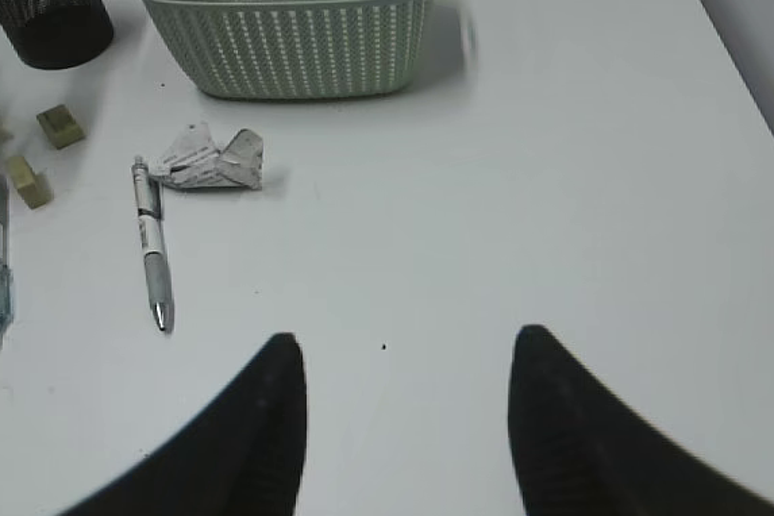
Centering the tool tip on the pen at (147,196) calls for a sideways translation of 16.8 cm left.
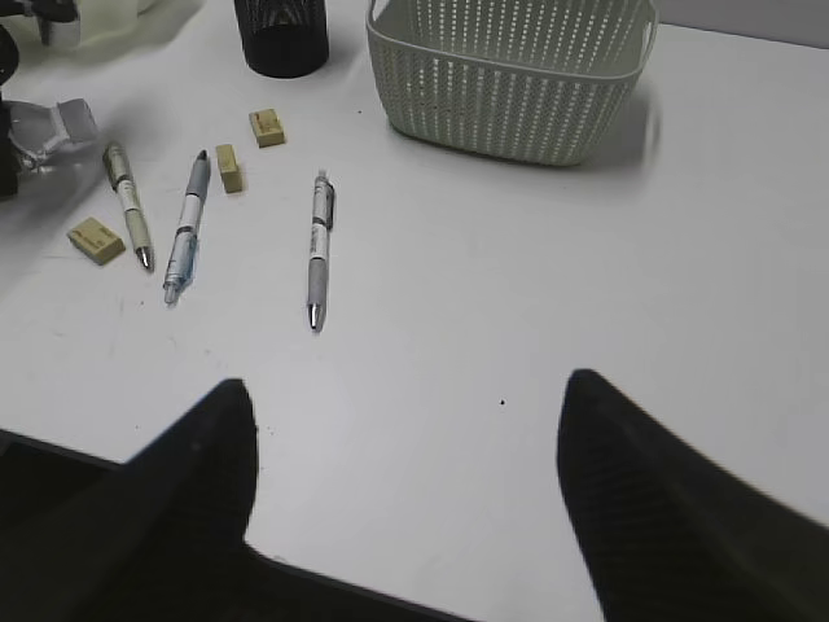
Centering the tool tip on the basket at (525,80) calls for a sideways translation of 8.5 cm right.
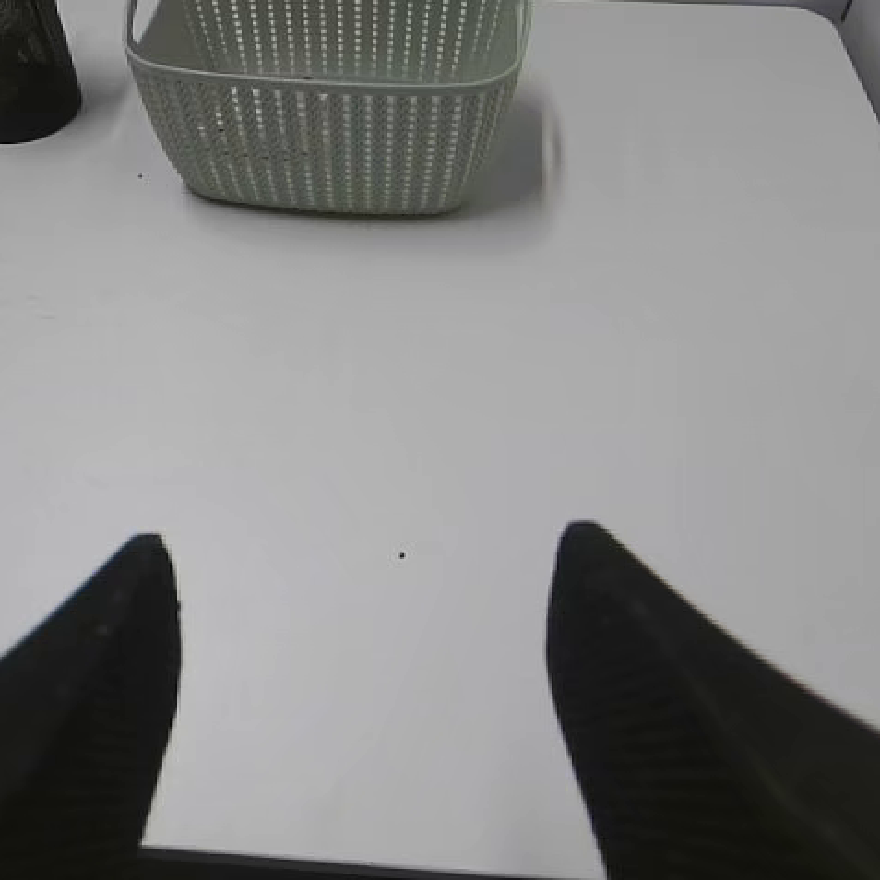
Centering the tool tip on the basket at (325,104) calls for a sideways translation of 1.4 cm left.
